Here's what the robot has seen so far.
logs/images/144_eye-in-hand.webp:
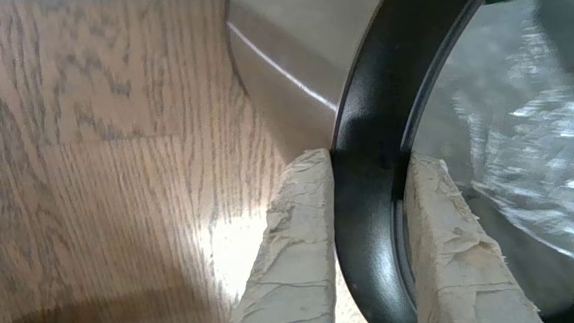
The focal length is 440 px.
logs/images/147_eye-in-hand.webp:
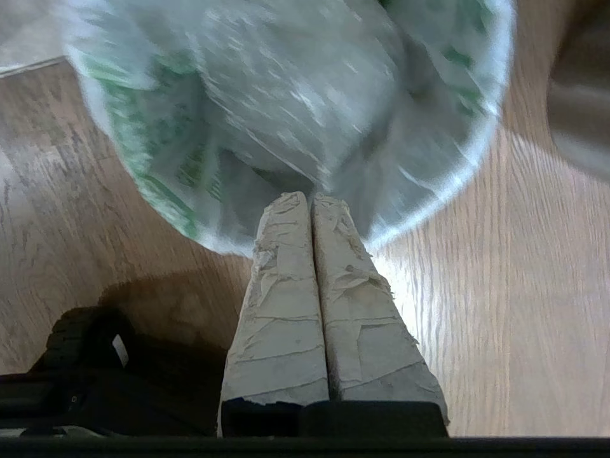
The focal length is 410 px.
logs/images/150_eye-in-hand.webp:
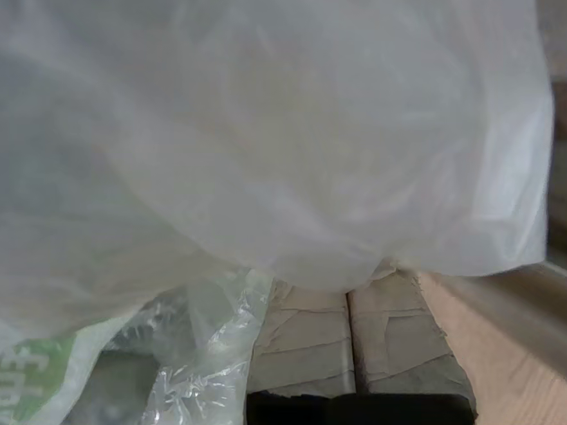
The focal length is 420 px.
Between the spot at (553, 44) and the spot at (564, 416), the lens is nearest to the spot at (553, 44).
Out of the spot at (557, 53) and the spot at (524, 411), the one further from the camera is the spot at (524, 411).
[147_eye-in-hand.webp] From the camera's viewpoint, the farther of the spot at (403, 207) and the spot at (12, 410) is the spot at (12, 410).
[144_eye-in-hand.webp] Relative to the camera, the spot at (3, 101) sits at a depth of 0.424 meters.
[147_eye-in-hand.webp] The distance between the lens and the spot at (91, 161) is 0.538 meters.
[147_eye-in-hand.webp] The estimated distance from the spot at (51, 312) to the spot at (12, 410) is 0.258 meters.
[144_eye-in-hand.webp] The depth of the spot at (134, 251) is 0.498 meters.
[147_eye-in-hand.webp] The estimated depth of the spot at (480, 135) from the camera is 0.199 meters.
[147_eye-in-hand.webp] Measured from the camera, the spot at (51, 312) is 0.653 meters away.
